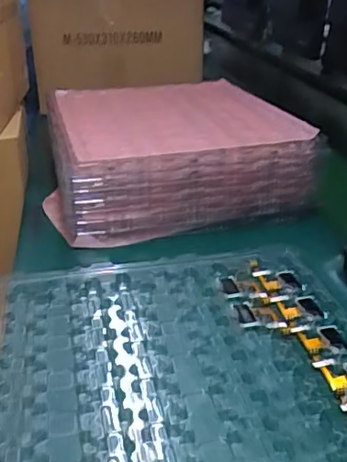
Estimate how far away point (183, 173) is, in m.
0.73
